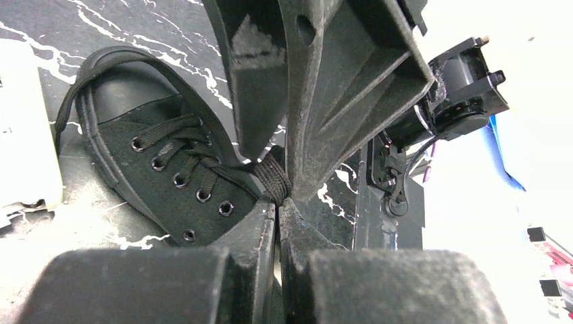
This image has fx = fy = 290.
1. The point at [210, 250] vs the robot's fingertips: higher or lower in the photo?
Lower
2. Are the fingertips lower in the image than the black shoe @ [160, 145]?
Yes
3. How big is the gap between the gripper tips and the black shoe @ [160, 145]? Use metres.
Around 0.082 metres
